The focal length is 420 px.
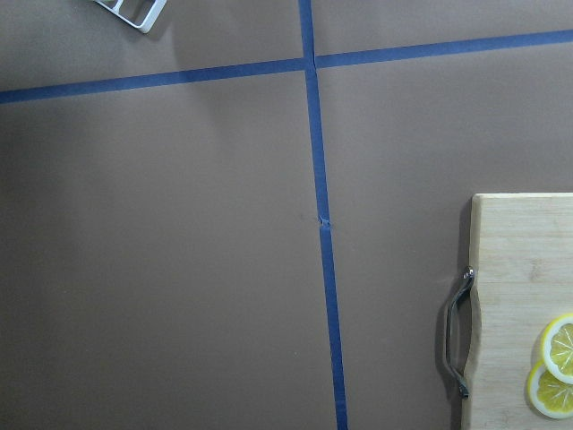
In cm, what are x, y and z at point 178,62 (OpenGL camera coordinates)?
(-9.2, 13.2, -35.4)

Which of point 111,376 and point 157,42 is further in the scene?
point 111,376

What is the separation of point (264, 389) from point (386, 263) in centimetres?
16.1

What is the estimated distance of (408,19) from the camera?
34.4 cm

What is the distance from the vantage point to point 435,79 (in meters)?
0.35

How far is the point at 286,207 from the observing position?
366 millimetres

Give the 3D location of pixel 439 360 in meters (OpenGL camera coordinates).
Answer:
(0.138, -0.129, -0.377)

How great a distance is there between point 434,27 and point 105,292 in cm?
36.8

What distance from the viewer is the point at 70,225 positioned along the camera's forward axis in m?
0.37

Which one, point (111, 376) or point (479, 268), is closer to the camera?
point (479, 268)

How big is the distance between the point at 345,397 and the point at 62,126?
35.1 centimetres

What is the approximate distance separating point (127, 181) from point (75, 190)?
0.157 ft

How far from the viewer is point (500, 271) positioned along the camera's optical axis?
13.83 inches

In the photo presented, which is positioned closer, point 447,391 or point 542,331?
point 542,331

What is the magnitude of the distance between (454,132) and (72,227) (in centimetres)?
34.4

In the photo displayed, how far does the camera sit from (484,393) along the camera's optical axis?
365 millimetres

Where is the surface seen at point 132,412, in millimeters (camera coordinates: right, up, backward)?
(-146, -184, -393)

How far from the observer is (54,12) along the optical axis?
0.35 metres

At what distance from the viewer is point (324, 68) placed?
1.151 ft

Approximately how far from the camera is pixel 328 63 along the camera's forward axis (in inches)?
13.78

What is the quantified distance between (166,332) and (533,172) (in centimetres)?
35.3
